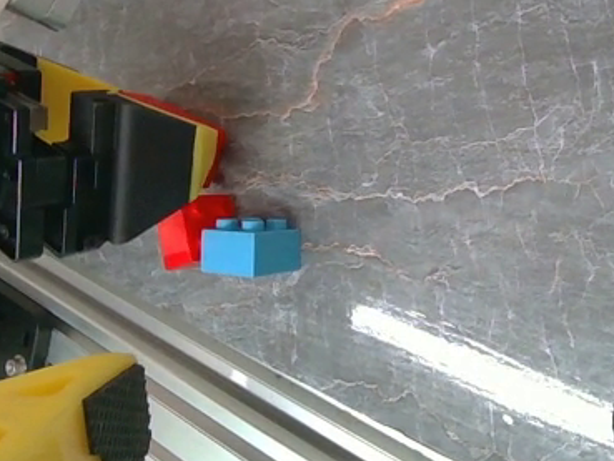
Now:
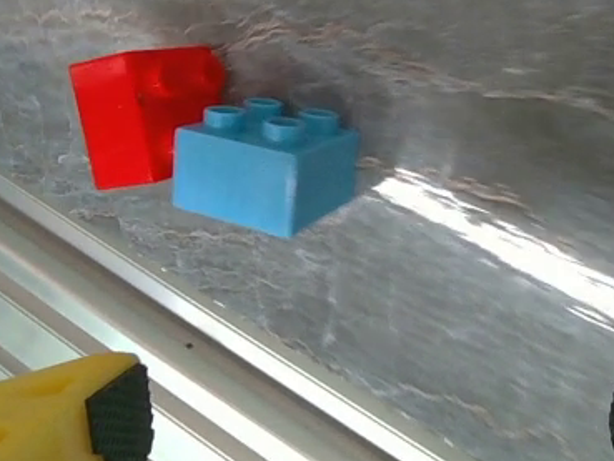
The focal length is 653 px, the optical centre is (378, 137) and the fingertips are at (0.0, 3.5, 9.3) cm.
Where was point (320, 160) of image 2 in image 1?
[272, 238]
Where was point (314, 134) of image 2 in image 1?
[271, 227]
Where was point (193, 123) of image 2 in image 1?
[210, 227]
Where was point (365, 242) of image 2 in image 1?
[308, 293]
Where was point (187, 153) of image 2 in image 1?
[207, 241]
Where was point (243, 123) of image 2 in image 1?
[235, 224]
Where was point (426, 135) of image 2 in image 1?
[331, 225]
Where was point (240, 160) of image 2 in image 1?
[230, 239]
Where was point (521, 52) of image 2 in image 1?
[368, 174]
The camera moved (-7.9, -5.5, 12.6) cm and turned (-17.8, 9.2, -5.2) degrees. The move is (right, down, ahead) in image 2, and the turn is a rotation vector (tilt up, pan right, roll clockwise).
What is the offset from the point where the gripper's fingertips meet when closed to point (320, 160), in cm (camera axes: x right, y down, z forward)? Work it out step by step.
Match in image 1: (272, 238)
Lens distortion: small
With the camera's turn undone = (272, 238) rotated by (17.8, -9.2, 5.2) degrees = (160, 18)
Parallax in x = 160 − 320 = -160 px
Pixels from centre = 160 − 378 = -218 px
Depth = (focal length × move right − pixels from centre × move ahead) / parallax = (653 × (-7.9) − (-218) × 12.6) / (-160) = (-5158.7 − (-2746.8)) / (-160) = -2411.9 / (-160) = 15.1 cm
Right of the camera = (x − centre x) × depth / focal length = (320 − 378) × 15.1 / 653 = -1.3 cm
Down from the camera = (y − centre y) × depth / focal length = (160 − 137) × 15.1 / 653 = 0.5 cm
Offset = (right, down, depth) − fingertips = (-1.3, 0.5, 15.1) − (0.0, 3.5, 9.3) = (-1.3, -3.0, 5.8) cm
Would closing now pinch that exact spot? no
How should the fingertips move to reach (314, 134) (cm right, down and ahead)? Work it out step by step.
Match in image 1: (271, 227)
Lens distortion: small
With the camera's turn undone = (271, 227) rotated by (17.8, -9.2, 5.2) degrees = (159, 6)
Parallax in x = 159 − 314 = -155 px
Pixels from centre = 159 − 378 = -219 px
Depth = (focal length × move right − pixels from centre × move ahead) / parallax = (653 × (-7.9) − (-219) × 12.6) / (-155) = (-5158.7 − (-2759.4)) / (-155) = -2399.3 / (-155) = 15.5 cm
Right of the camera = (x − centre x) × depth / focal length = (314 − 378) × 15.5 / 653 = -1.5 cm
Down from the camera = (y − centre y) × depth / focal length = (134 − 137) × 15.5 / 653 = -0.1 cm
Offset = (right, down, depth) − fingertips = (-1.5, -0.1, 15.5) − (0.0, 3.5, 9.3) = (-1.5, -3.6, 6.2) cm
Would closing now pinch that exact spot? no
